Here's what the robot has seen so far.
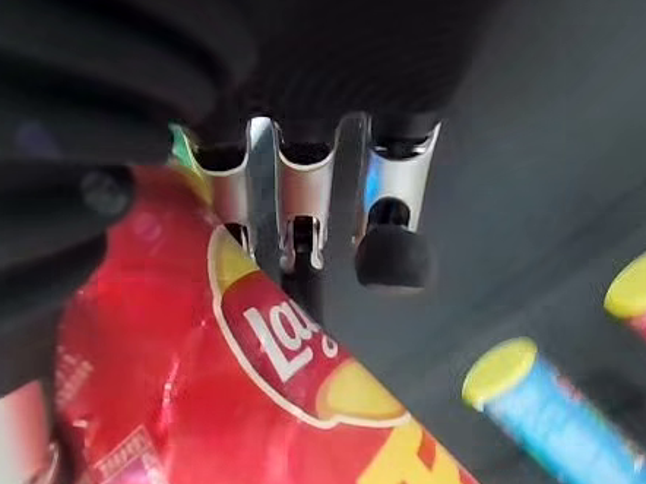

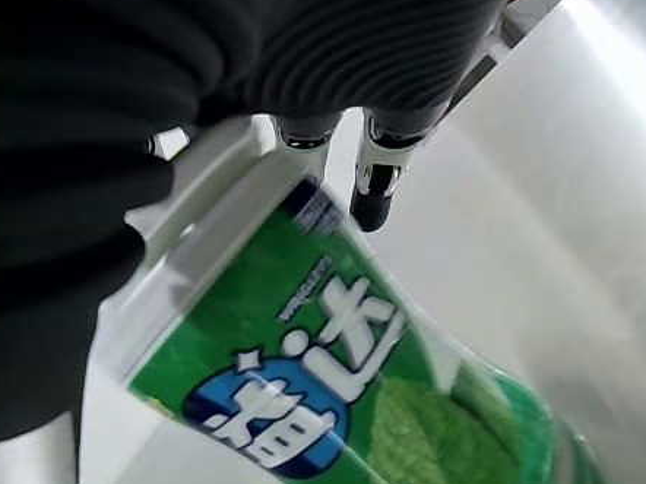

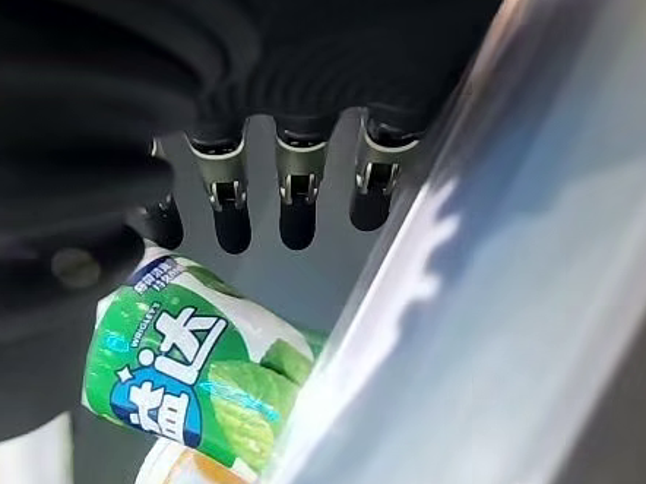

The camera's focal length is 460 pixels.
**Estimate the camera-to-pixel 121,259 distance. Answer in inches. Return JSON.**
{"estimate_in": 2.5}

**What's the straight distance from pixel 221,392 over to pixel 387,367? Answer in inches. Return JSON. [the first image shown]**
{"estimate_in": 24.3}

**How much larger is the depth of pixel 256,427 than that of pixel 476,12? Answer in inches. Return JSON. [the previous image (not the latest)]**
{"estimate_in": 1.0}

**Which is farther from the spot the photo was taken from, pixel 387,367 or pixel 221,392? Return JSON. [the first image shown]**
{"estimate": "pixel 387,367"}

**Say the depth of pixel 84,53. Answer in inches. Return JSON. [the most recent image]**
{"estimate_in": 1.9}

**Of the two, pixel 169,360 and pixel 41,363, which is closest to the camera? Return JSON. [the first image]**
{"estimate": "pixel 41,363"}

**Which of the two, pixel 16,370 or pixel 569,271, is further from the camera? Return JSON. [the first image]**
{"estimate": "pixel 569,271"}

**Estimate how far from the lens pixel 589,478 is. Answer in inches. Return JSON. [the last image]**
{"estimate_in": 3.2}

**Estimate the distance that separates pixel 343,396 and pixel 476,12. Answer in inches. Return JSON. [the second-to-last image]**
{"estimate_in": 3.0}

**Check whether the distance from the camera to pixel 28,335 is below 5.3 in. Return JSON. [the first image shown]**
{"estimate": true}

